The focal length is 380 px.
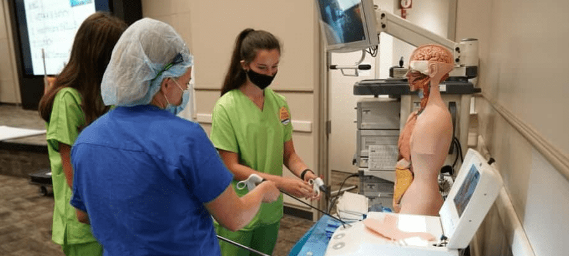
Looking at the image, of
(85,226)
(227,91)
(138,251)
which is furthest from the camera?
(227,91)

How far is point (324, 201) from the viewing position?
3.07 metres

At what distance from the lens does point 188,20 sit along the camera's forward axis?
12.0 feet

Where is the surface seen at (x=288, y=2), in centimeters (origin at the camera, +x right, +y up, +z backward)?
(3, 93, -280)

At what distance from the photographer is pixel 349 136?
165 inches

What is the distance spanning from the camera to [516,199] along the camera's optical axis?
3.63 feet

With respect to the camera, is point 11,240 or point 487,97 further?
point 11,240

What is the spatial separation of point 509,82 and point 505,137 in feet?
0.65

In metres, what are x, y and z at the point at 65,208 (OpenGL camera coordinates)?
(-0.74, -0.27, -1.28)

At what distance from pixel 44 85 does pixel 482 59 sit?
19.2ft

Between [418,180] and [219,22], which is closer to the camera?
[418,180]

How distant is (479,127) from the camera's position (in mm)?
2370

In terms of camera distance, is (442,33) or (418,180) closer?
(418,180)

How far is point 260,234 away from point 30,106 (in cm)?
661

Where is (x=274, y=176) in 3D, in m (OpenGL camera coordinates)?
(-0.04, -0.18, -1.43)

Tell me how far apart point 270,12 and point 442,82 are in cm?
164

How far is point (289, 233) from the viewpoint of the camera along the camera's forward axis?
2.89m

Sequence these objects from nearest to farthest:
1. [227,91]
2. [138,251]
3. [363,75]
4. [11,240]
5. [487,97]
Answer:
[138,251] < [227,91] < [487,97] < [11,240] < [363,75]

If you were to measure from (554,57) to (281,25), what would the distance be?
225cm

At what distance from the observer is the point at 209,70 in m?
3.31

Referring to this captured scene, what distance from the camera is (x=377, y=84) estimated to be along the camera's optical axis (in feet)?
5.78

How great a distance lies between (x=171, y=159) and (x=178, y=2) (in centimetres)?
323

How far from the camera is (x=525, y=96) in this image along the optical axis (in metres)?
1.05
